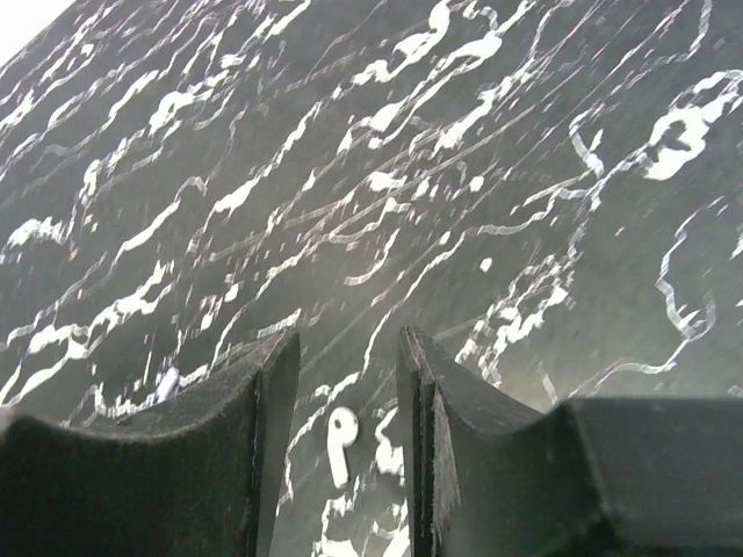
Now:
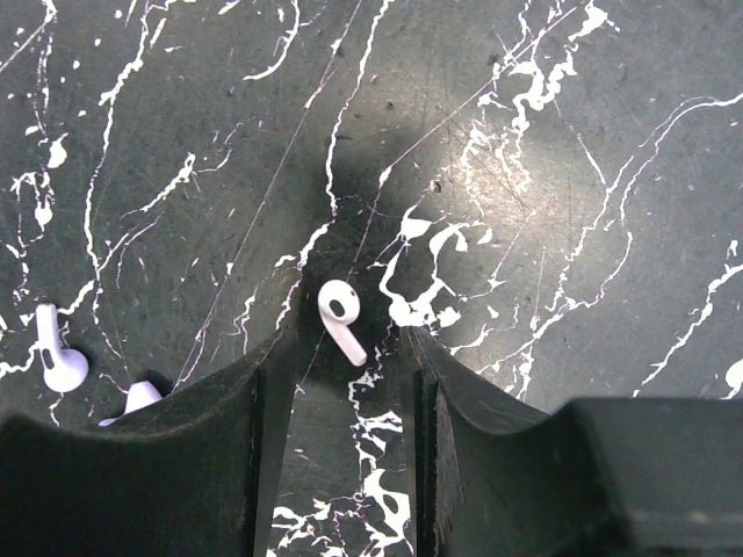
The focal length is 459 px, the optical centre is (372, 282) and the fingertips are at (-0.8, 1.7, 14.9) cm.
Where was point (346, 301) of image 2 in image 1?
[347, 424]
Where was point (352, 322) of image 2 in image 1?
[347, 445]
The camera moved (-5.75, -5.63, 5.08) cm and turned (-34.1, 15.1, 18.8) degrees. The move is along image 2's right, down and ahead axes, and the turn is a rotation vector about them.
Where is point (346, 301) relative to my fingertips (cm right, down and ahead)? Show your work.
In image 1: (347, 424)
Lens distortion: small
Without the rotation = (347, 424) rotated by (34.1, -15.1, -18.8) degrees = (223, 168)
Parallax in y = 168 - 301 = -133 px
Pixels from centre = 168 - 282 = -114 px
Depth = (focal length * move down - pixels from centre * move ahead) / parallax = (459 * (-5.63) - (-114) * 5.08) / (-133) = (-2584.17 - (-579.12)) / (-133) = -2005.05 / (-133) = 15.1 cm
Right of the camera = (x - centre x) * depth / focal length = (346 - 372) * 15.1 / 459 = -0.9 cm
Down from the camera = (y - centre y) * depth / focal length = (301 - 282) * 15.1 / 459 = 0.6 cm
Offset = (right, down, depth) - fingertips = (-0.9, 0.6, 15.1) - (-0.8, 1.7, 14.9) = (-0.1, -1.1, 0.2) cm
Would closing now pinch that exact spot? maybe
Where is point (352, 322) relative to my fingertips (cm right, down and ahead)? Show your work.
In image 1: (347, 445)
Lens distortion: small
Without the rotation = (347, 445) rotated by (34.1, -15.1, -18.8) degrees = (232, 187)
Parallax in y = 187 - 322 = -135 px
Pixels from centre = 187 - 282 = -95 px
Depth = (focal length * move down - pixels from centre * move ahead) / parallax = (459 * (-5.63) - (-95) * 5.08) / (-135) = (-2584.17 - (-482.6)) / (-135) = -2101.57 / (-135) = 15.6 cm
Right of the camera = (x - centre x) * depth / focal length = (352 - 372) * 15.6 / 459 = -0.7 cm
Down from the camera = (y - centre y) * depth / focal length = (322 - 282) * 15.6 / 459 = 1.4 cm
Offset = (right, down, depth) - fingertips = (-0.7, 1.4, 15.6) - (-0.8, 1.7, 14.9) = (0.1, -0.3, 0.7) cm
Would closing now pinch that exact spot? maybe
